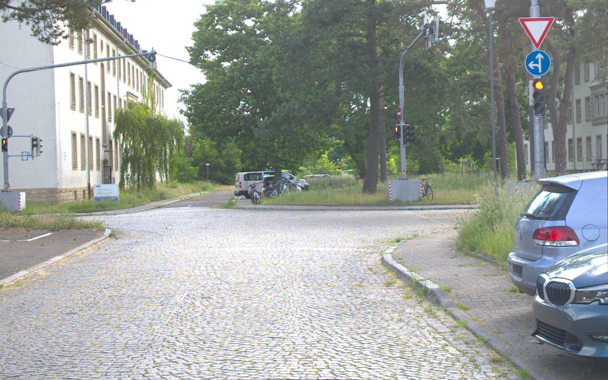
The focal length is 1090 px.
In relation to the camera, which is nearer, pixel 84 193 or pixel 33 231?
pixel 33 231

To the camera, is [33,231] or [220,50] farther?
[220,50]

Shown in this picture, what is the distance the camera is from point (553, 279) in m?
8.70

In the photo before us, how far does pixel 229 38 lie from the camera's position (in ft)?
217

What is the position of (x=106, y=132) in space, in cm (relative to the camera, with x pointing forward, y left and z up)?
(7159, 1289, 352)

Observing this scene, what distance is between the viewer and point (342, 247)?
22.6 meters

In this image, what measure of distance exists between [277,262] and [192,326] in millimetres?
7926

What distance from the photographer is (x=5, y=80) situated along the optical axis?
57800mm

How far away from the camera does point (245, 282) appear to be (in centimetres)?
1534

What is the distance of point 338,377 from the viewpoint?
812cm

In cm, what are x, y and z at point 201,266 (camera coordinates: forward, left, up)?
(1825, 168, -135)

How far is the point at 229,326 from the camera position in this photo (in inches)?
432

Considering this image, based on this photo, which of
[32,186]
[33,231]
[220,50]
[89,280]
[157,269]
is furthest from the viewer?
[220,50]

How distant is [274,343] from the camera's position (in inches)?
383

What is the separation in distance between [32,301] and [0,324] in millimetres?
2268

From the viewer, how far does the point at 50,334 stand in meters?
10.7

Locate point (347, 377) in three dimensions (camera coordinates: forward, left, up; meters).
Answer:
(8.19, -0.34, -1.44)

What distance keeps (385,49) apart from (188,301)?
42947 millimetres

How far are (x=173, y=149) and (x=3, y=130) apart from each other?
21242 millimetres

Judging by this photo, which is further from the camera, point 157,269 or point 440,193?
point 440,193

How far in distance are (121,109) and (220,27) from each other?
525 inches

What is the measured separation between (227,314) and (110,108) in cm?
6328

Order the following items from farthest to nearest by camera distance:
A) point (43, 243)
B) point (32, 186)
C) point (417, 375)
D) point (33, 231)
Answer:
point (32, 186), point (33, 231), point (43, 243), point (417, 375)
